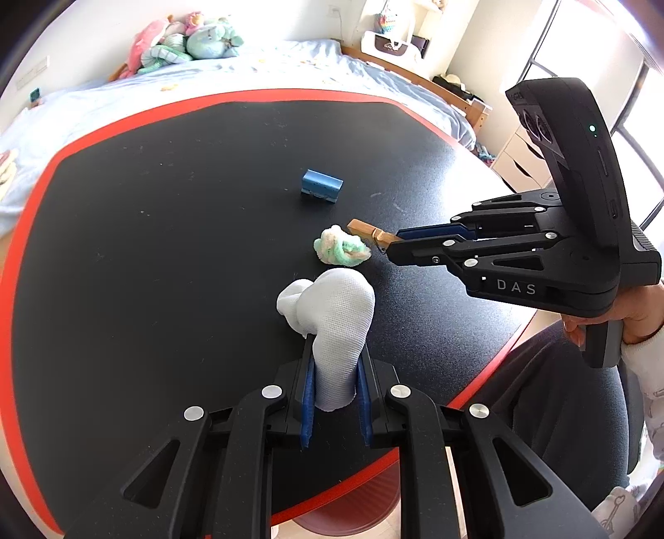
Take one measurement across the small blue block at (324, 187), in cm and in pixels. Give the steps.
Actual span: about 3.1 cm
Edge pixels: (302, 179), (339, 192)
Apparent span = sqrt((339 - 302)^2 + (192 - 179)^2) = 39 px
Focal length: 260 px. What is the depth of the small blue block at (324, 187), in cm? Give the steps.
Depth = focal length * actual span / apparent span = 260 * 3.1 / 39 = 20.7 cm
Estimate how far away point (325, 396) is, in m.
0.099
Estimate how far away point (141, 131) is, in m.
0.223
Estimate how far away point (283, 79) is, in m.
0.593
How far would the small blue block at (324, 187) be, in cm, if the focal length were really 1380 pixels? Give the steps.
Depth = focal length * actual span / apparent span = 1380 * 3.1 / 39 = 109.7 cm
